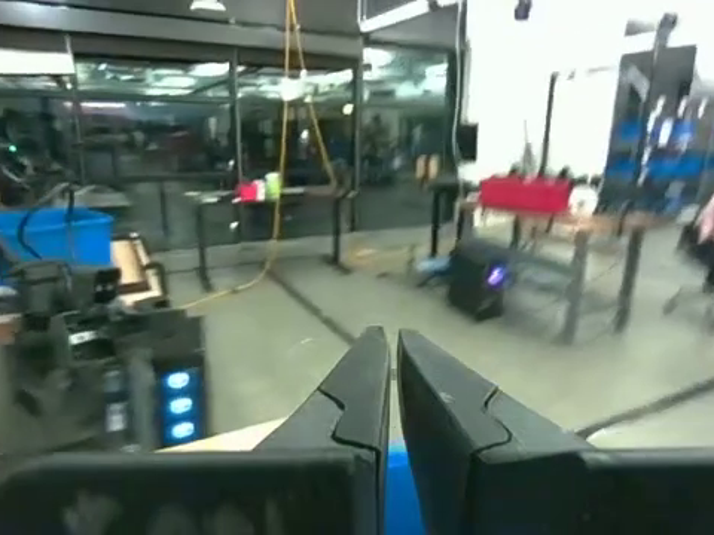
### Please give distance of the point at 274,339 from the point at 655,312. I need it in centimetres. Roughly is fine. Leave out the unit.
322

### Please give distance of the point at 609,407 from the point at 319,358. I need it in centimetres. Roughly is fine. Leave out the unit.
185

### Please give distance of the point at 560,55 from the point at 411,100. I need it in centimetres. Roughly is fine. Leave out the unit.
170

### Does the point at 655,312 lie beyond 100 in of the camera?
Yes.

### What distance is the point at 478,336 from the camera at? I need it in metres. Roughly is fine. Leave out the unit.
3.70

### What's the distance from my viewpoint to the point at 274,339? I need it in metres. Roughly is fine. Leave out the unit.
3.78

